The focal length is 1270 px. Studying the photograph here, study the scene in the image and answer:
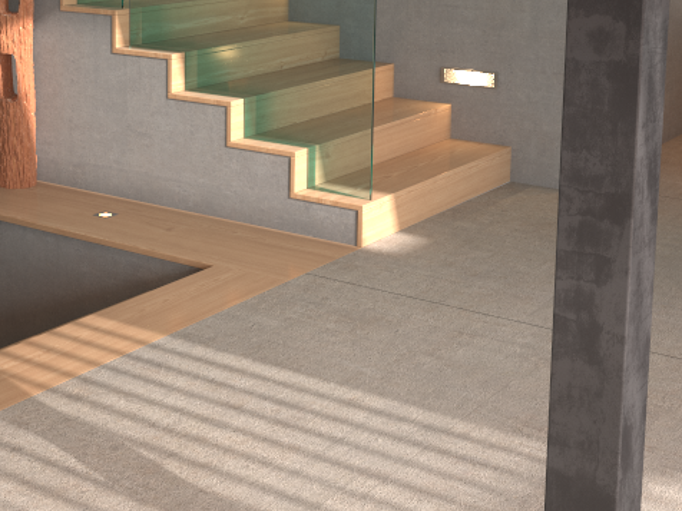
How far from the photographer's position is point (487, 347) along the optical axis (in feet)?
13.6

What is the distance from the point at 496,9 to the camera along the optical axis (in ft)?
20.1

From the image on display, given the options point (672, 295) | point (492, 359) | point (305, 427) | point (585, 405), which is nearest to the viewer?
point (585, 405)

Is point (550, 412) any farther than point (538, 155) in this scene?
No

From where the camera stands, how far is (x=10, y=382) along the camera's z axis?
3.70m

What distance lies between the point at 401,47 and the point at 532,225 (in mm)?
1357

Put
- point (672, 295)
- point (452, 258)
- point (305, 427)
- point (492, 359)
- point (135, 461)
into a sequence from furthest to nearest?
point (452, 258) > point (672, 295) > point (492, 359) > point (305, 427) > point (135, 461)

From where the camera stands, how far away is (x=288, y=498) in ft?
10.3

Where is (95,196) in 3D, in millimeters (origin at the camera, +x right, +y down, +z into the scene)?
(-1122, -260, 5761)

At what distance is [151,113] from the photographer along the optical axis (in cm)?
556

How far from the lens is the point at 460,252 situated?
16.8 feet

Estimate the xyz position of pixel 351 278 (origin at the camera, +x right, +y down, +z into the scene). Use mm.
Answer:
(36, 80, 4761)

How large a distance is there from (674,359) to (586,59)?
2.26 meters

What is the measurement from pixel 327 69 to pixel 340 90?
0.10 m

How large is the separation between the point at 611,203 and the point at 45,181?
4.33m

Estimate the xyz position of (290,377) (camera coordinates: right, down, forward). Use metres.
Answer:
(-0.15, 0.35, 3.84)

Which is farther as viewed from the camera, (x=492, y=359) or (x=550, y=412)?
(x=492, y=359)

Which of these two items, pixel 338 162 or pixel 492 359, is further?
pixel 338 162

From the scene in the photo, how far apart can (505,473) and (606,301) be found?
1286mm

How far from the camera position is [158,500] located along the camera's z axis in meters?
3.09

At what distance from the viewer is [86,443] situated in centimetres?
335

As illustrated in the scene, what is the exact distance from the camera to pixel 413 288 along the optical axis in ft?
15.4

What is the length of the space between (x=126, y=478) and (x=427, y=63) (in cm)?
366
